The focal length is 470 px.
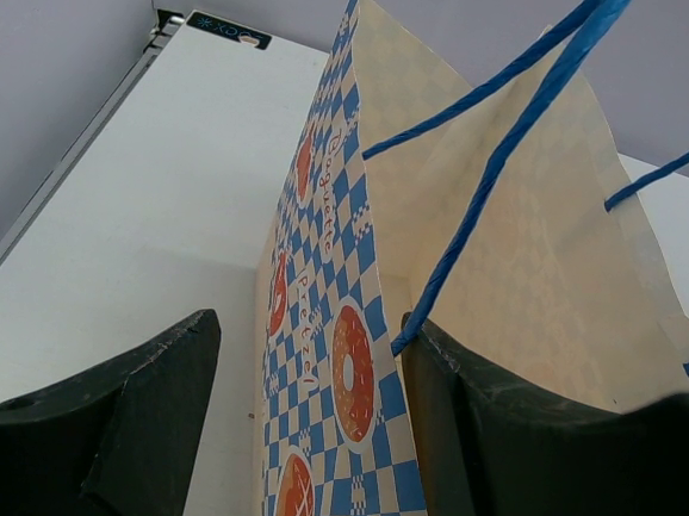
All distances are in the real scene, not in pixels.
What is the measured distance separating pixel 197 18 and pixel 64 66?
0.21 m

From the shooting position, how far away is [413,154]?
31.7 centimetres

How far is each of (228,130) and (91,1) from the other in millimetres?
196

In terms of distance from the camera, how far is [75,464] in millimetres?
64

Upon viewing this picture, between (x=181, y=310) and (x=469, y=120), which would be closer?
(x=469, y=120)

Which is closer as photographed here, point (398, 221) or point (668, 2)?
point (398, 221)

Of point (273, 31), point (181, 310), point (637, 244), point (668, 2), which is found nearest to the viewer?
point (637, 244)

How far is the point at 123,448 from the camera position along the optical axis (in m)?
0.08

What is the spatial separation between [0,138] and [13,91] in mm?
45

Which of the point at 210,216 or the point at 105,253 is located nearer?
the point at 105,253

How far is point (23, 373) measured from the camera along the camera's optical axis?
13.97 inches

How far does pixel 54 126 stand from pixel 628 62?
673 millimetres

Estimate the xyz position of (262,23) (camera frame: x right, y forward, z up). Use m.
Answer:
(-0.112, 0.638, 0.320)

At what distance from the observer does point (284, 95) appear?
0.58 m

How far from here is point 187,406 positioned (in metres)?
0.12

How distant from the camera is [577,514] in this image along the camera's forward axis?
52 millimetres

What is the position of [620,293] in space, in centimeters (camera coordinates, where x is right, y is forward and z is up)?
(11.2, 19.3, -1.5)

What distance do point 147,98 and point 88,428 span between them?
21.45 inches

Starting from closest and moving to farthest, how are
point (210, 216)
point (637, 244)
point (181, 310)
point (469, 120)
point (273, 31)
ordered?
point (637, 244) → point (469, 120) → point (181, 310) → point (210, 216) → point (273, 31)

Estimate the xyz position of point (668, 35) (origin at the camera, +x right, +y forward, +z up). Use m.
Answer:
(0.371, 0.555, 0.256)

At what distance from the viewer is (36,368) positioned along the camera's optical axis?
359 millimetres

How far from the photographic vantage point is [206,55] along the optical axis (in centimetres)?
59.2

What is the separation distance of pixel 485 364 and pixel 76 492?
7.8cm
